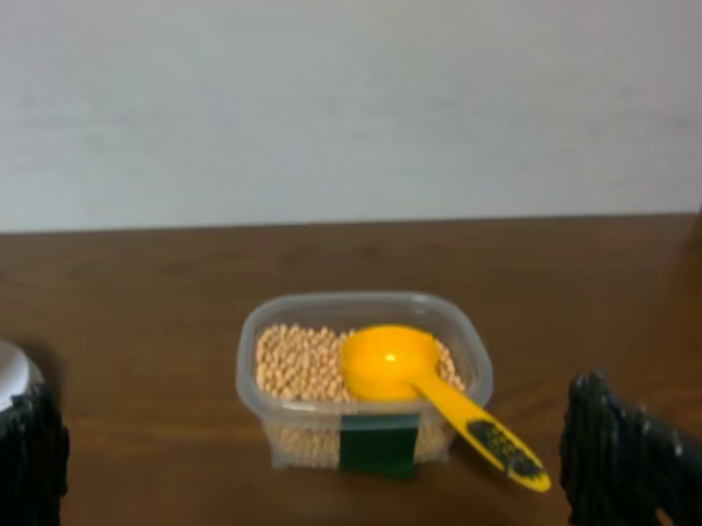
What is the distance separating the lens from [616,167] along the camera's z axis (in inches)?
26.53

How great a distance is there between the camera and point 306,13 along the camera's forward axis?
53.0cm

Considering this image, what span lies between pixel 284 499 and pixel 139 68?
1.527ft

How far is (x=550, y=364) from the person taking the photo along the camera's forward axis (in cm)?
42.4

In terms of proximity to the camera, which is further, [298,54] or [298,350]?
[298,54]

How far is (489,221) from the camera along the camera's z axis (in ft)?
2.187

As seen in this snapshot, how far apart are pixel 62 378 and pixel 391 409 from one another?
28.3 cm

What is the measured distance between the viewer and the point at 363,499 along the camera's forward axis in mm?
312

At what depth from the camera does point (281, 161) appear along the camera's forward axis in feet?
1.983

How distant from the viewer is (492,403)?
0.387 m

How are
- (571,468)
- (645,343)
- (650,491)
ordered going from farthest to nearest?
(645,343)
(571,468)
(650,491)

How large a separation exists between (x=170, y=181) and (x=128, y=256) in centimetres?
10.5

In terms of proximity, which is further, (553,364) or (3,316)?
(3,316)

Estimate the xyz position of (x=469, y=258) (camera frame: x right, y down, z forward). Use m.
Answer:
(0.132, -0.005, 0.578)

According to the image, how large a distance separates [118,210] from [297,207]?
0.741ft

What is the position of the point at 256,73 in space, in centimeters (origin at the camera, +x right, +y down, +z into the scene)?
(-10.6, -21.2, 55.0)

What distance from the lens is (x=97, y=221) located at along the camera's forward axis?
608 millimetres

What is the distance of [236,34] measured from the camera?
0.529 m

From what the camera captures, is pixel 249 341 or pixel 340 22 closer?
pixel 249 341

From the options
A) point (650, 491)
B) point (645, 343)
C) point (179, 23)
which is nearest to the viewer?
point (650, 491)

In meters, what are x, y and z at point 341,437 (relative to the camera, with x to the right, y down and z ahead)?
(-0.006, 0.104, 0.299)

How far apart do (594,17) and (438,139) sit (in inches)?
8.28

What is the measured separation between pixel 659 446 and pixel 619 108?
0.664 meters
